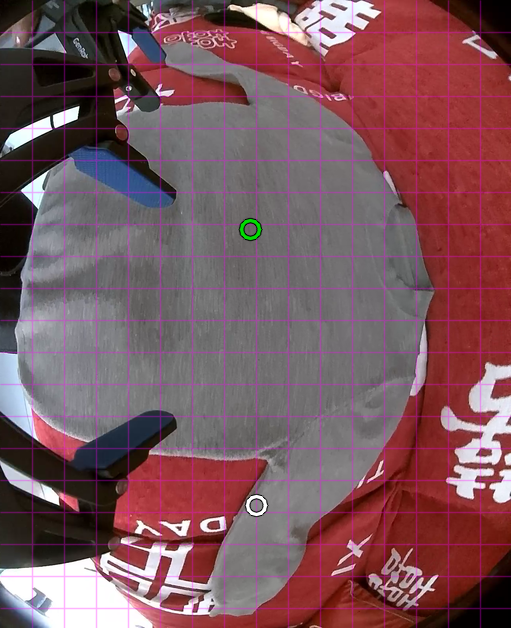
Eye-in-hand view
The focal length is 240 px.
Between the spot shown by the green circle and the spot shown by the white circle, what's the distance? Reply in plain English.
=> The spot shown by the green circle and the spot shown by the white circle sit about 10.9 inches from each other.
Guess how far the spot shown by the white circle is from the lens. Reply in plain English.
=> The range from the camera to the spot shown by the white circle is 7.5 inches.
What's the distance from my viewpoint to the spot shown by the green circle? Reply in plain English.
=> From where the picture was taken, the spot shown by the green circle is about 8.5 inches away.
